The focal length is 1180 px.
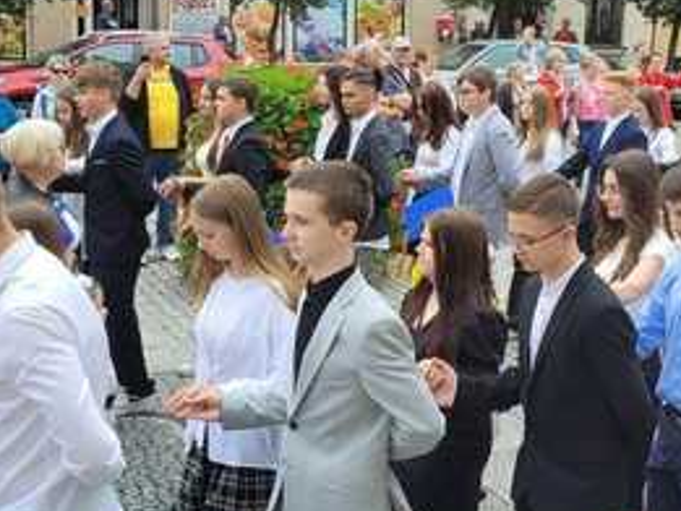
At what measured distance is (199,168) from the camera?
25.6ft

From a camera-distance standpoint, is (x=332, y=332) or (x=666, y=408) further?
(x=666, y=408)

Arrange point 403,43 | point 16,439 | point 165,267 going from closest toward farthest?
point 16,439 → point 165,267 → point 403,43

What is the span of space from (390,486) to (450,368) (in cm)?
37

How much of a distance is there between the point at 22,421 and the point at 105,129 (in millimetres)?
3777

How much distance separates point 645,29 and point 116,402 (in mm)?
24444

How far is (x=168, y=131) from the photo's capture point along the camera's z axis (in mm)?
9317

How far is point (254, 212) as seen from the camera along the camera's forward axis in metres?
3.95

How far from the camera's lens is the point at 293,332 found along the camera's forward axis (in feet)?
11.9

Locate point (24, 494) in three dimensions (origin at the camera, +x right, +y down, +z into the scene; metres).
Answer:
(-0.75, 0.57, 3.00)

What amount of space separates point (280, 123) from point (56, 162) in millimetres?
3308

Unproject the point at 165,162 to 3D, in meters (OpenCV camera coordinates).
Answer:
(-1.35, -0.74, 9.46)

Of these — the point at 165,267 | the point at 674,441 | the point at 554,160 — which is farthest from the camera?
the point at 165,267

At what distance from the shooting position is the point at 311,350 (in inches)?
128

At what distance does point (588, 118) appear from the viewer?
11755 mm

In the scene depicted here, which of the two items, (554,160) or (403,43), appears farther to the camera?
(403,43)

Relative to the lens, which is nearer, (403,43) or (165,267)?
(165,267)

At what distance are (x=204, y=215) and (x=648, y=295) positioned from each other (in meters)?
1.64

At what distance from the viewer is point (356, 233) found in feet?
10.9

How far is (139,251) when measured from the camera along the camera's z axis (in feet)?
22.0

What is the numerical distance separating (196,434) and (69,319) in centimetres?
118

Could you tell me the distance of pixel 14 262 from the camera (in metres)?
3.06

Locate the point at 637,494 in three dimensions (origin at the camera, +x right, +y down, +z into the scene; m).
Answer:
(0.91, 0.73, 3.59)
